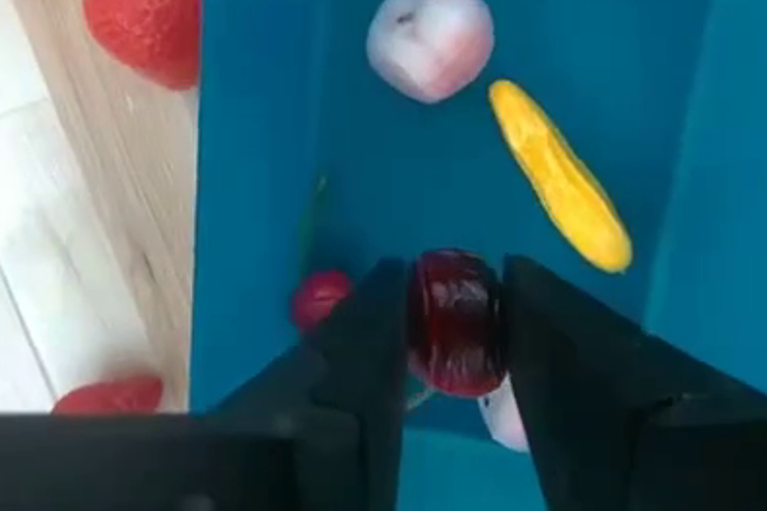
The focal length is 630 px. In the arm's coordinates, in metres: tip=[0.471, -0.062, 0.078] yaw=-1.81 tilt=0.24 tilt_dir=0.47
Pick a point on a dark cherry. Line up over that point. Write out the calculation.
Dark cherry: pixel (455, 331)
Where the gripper would land: (455, 278)
Offset right in the picture ~ 0.001 m
Offset up in the picture ~ -0.005 m
Picture right, in the arm's axes = (cos(yaw), sin(yaw)) = (cos(-1.81), sin(-1.81)) = (-0.237, -0.972)
Picture up, in the arm's axes = (-sin(yaw), cos(yaw)) = (0.972, -0.237)
Move = offset right * picture right + offset up * picture up = 0.001 * (-0.237, -0.972) + (-0.005) * (0.972, -0.237) = (-0.005, 0.000) m
Target = tip + move = (0.471, -0.062) + (-0.005, 0.000) = (0.466, -0.062) m
Distance to move = sqrt((-0.005)**2 + 0.000**2) = 0.005 m
Lined up before the move (within 0.02 m)? 0.005 < 0.02, so yes
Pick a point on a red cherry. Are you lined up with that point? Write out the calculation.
Red cherry: pixel (325, 286)
Where the gripper would land: (455, 278)
Offset right in the picture ~ -0.042 m
Offset up in the picture ~ -0.030 m
Picture right, in the arm's axes = (cos(yaw), sin(yaw)) = (cos(-1.81), sin(-1.81)) = (-0.237, -0.972)
Picture up, in the arm's axes = (-sin(yaw), cos(yaw)) = (0.972, -0.237)
Move = offset right * picture right + offset up * picture up = -0.042 * (-0.237, -0.972) + (-0.030) * (0.972, -0.237) = (-0.019, 0.048) m
Target = tip + move = (0.471, -0.062) + (-0.019, 0.048) = (0.452, -0.014) m
Distance to move = sqrt((-0.019)**2 + 0.048**2) = 0.052 m
Lined up (within 0.02 m)? 0.052 >= 0.02, so no
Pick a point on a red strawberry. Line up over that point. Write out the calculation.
Red strawberry: pixel (127, 397)
Where the gripper would land: (455, 278)
Offset right in the picture ~ -0.110 m
Offset up in the picture ~ -0.073 m
Picture right, in the arm's axes = (cos(yaw), sin(yaw)) = (cos(-1.81), sin(-1.81)) = (-0.237, -0.972)
Picture up, in the arm's axes = (-sin(yaw), cos(yaw)) = (0.972, -0.237)
Move = offset right * picture right + offset up * picture up = -0.110 * (-0.237, -0.972) + (-0.073) * (0.972, -0.237) = (-0.045, 0.124) m
Target = tip + move = (0.471, -0.062) + (-0.045, 0.124) = (0.426, 0.062) m
Distance to move = sqrt((-0.045)**2 + 0.124**2) = 0.132 m
Lined up before the move (within 0.02 m)? 0.132 >= 0.02, so no
